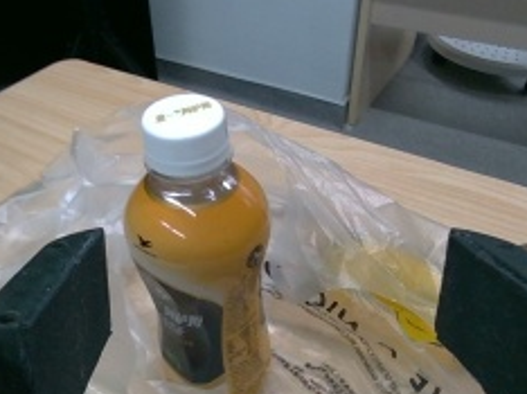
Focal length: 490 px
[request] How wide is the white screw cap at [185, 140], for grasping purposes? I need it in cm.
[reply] 2.8
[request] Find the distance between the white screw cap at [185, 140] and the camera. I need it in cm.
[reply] 16.0
